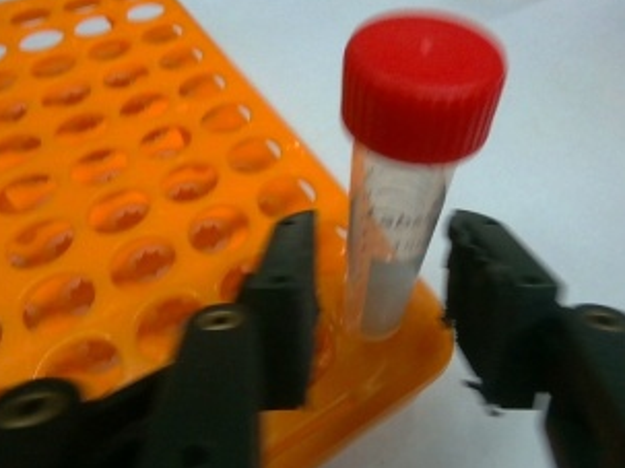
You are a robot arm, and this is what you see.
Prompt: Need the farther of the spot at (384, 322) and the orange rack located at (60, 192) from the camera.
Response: The orange rack located at (60, 192)

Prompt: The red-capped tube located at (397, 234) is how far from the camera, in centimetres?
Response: 7 cm

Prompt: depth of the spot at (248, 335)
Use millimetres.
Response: 67 mm

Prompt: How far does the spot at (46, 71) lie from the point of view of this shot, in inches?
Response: 7 in

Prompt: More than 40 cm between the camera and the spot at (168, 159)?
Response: No

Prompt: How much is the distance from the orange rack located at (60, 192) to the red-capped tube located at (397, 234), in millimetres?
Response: 117 mm

